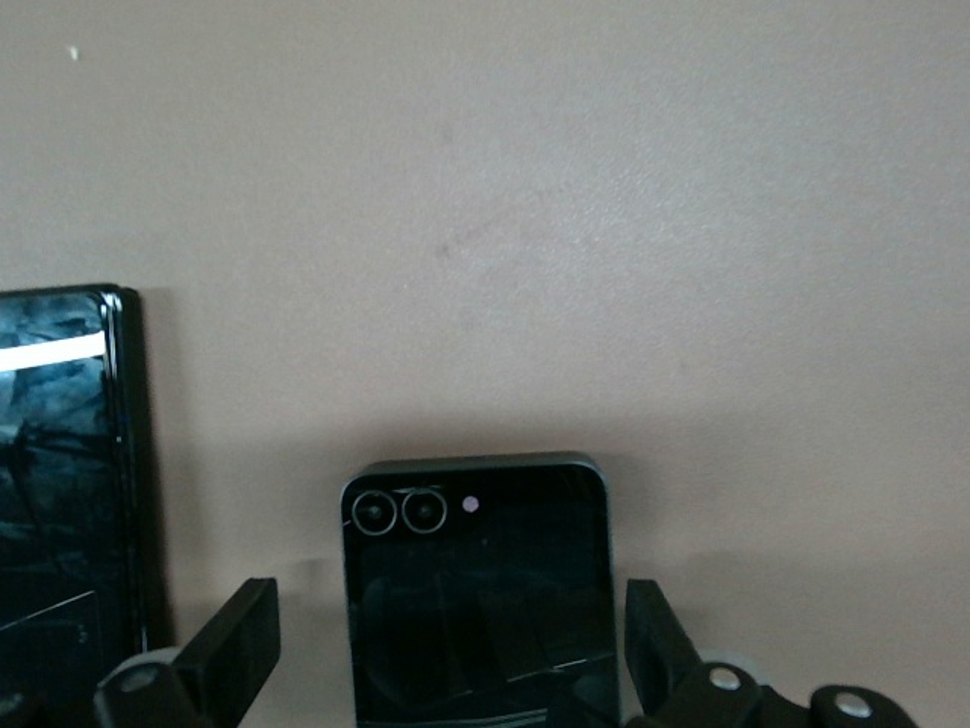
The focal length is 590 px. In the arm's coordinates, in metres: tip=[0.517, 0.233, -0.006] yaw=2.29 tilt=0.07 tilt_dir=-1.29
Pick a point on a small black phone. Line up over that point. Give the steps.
Small black phone: pixel (478, 590)
Going straight down, the gripper lands at: (452, 592)
Offset right in the image: about 0.008 m
Offset up in the image: about 0.006 m
Image right, in the arm's axes = (cos(yaw), sin(yaw)) = (cos(2.29), sin(2.29)) = (-0.659, 0.752)
Image up, in the arm's axes = (-sin(yaw), cos(yaw)) = (-0.752, -0.659)
Move = offset right * image right + offset up * image up = 0.008 * (-0.659, 0.752) + 0.006 * (-0.752, -0.659) = (-0.010, 0.002) m
New position = tip + move = (0.517, 0.233) + (-0.010, 0.002) = (0.507, 0.235) m
Length of the move = sqrt((-0.010)^2 + 0.002^2) = 0.010 m
Lined up before moving (within 0.02 m)? 0.010 < 0.02, so yes
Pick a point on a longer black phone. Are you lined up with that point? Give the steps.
Longer black phone: pixel (68, 470)
Going straight down, the gripper lands at: (452, 592)
Offset right in the image: about -0.104 m
Offset up in the image: about 0.038 m
Image right, in the arm's axes = (cos(yaw), sin(yaw)) = (cos(2.29), sin(2.29)) = (-0.659, 0.752)
Image up, in the arm's axes = (-sin(yaw), cos(yaw)) = (-0.752, -0.659)
Move = offset right * image right + offset up * image up = -0.104 * (-0.659, 0.752) + 0.038 * (-0.752, -0.659) = (0.040, -0.103) m
New position = tip + move = (0.517, 0.233) + (0.040, -0.103) = (0.557, 0.130) m
Length of the move = sqrt(0.040^2 + (-0.103)^2) = 0.110 m
Lined up (within 0.02 m)? 0.110 >= 0.02, so no
